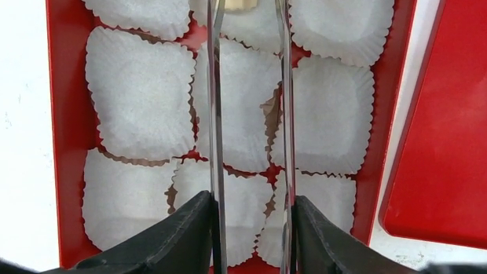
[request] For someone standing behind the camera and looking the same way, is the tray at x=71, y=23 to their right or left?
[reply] left
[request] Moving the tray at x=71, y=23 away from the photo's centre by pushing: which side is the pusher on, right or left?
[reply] right
